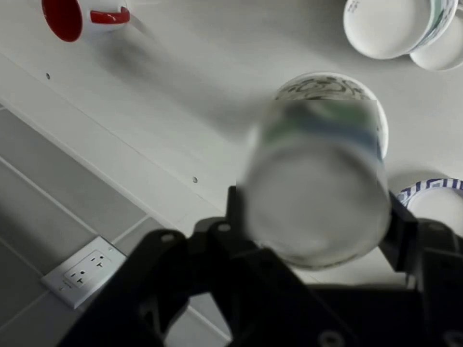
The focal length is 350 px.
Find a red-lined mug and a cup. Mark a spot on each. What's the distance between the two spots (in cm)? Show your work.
Red-lined mug: pixel (76, 17), depth ≈ 57.0 cm
Cup: pixel (396, 27), depth ≈ 25.9 cm
Gap across the image ≈ 40.6 cm
Depth gap = 57.0 - 25.9 = 31.1 cm
Distance = sqrt(gap across the image^2 + depth gap^2) = sqrt(40.6^2 + 31.1^2) = 51.1 cm
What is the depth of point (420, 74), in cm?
45.8
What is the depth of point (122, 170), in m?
0.726
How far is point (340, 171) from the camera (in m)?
0.144
